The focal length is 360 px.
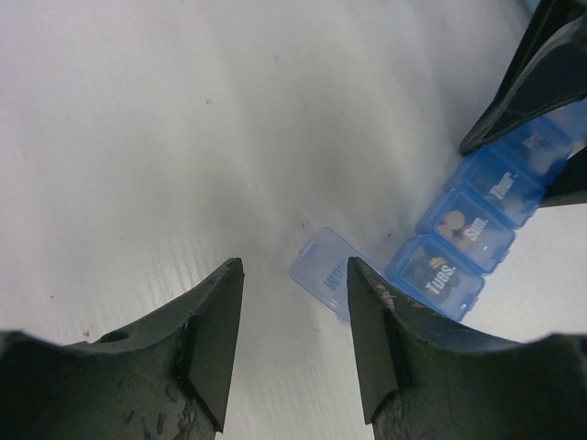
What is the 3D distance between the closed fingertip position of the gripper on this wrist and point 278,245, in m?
0.035

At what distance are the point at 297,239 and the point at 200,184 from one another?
5.7cm

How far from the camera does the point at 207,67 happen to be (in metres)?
0.189

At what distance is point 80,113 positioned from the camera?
0.179m

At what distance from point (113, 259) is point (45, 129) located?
74 mm

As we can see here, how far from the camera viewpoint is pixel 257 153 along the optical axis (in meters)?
0.187

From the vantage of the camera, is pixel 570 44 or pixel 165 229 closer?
pixel 570 44

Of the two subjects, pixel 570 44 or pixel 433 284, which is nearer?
pixel 570 44

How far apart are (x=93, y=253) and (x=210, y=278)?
89mm

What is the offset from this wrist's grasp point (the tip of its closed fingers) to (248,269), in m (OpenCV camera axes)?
(-0.023, 0.006, 0.031)

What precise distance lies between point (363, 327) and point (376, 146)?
0.113 metres

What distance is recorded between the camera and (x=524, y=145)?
178 mm

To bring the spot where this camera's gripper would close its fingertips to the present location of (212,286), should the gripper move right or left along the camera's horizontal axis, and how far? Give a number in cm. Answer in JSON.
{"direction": "left", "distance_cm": 2.4}

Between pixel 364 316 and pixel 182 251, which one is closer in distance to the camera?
pixel 364 316

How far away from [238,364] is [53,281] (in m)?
0.097

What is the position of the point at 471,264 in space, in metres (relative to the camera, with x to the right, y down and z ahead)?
(0.085, 0.022, 0.174)

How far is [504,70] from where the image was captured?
20.9 centimetres

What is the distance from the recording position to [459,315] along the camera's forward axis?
171mm

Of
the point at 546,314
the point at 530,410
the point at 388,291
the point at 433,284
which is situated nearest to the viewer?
the point at 530,410

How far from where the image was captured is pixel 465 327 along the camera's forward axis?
8.0cm

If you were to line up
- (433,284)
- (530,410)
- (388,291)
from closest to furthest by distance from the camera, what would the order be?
(530,410) < (388,291) < (433,284)

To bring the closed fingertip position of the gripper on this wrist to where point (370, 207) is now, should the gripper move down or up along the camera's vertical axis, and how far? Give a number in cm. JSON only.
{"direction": "up", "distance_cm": 2.5}

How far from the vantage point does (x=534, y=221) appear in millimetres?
200

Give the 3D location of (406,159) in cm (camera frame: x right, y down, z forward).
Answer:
(5.9, -3.3, 19.6)

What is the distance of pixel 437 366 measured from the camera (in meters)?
0.053

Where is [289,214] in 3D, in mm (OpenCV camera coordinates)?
(-5, -3, 185)

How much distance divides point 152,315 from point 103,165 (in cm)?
12.0
